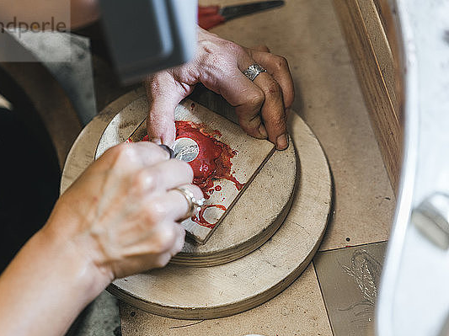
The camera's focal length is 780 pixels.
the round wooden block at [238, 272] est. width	210 millimetres.
